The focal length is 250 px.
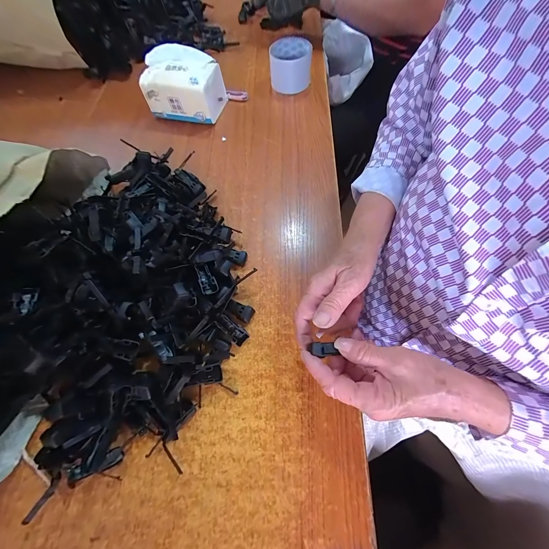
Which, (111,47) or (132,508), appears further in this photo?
(111,47)

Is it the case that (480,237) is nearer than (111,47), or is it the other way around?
(480,237)

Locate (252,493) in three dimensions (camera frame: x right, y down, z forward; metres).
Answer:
(-0.023, 0.229, 0.262)

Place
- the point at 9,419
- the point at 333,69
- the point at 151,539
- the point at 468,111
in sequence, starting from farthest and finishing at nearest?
1. the point at 333,69
2. the point at 9,419
3. the point at 151,539
4. the point at 468,111

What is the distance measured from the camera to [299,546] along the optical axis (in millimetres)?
242

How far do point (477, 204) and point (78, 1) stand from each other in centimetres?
78.8

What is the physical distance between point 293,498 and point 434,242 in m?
0.295

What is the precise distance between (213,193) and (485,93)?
13.85 inches

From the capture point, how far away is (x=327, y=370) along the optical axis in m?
0.233

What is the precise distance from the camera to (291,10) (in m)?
0.531

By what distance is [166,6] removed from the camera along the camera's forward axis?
686 mm

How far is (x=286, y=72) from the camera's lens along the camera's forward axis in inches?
19.60

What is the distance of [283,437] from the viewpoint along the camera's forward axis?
281mm

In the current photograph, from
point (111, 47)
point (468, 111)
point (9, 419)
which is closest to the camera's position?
point (468, 111)

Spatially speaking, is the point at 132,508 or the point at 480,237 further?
the point at 132,508

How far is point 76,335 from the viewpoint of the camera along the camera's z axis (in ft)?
0.942

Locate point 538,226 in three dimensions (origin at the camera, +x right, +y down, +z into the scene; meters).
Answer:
(0.178, -0.032, 0.169)

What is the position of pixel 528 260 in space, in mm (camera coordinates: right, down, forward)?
(177, -9, 175)

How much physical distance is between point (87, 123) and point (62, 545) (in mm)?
688

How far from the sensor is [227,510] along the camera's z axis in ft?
0.841

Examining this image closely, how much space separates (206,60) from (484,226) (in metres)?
0.526

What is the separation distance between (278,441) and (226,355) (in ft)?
0.367

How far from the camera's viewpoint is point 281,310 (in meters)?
0.343
